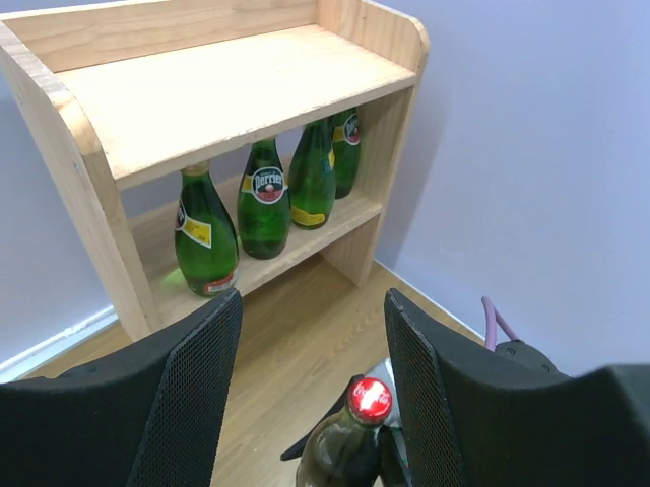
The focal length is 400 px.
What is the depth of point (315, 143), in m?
0.497
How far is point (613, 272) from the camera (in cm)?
57.3
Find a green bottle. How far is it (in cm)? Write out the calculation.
Position in the image: (206, 240)
Opposite edges: (175, 236), (232, 224)
Size in the image = sqrt((232 - 175)^2 + (236 - 224)^2) = 58 px
Real size: about 5.9 cm
Distance from the camera = focal length * real size / size in the image = 400 * 5.9 / 58 = 40.7 cm
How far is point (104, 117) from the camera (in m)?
0.343
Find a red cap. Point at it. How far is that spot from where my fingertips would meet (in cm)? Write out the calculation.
Where the fingertips would meet: at (310, 298), depth: about 14.9 cm
Red cap: at (369, 396), depth: about 24.2 cm
Ahead = object depth - fingertip depth = 24.2 - 14.9 = 9.3 cm
Right of the fingertips: about 3.2 cm
Down from the fingertips: about 7.1 cm
Straight-line distance = sqrt(ahead^2 + right^2 + down^2) = sqrt(9.3^2 + 3.2^2 + 7.1^2) = 12.1 cm
